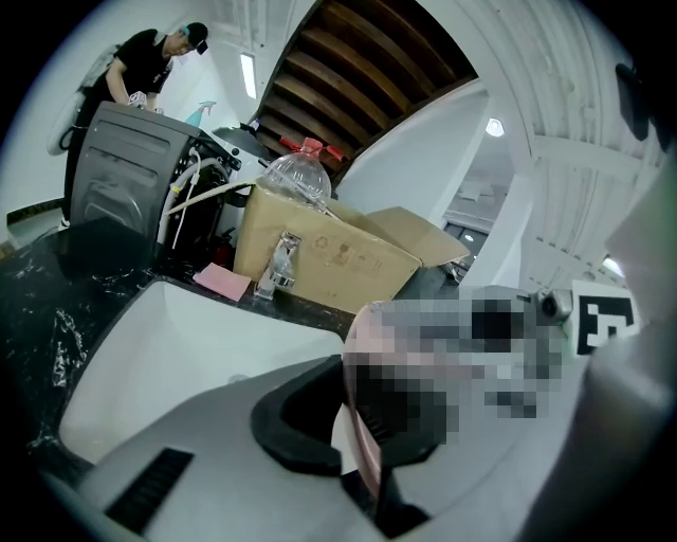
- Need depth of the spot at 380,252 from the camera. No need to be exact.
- About 45 centimeters.
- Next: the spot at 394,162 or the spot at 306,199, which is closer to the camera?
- The spot at 306,199.
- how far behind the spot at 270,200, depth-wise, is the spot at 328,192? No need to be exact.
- About 22 centimeters.
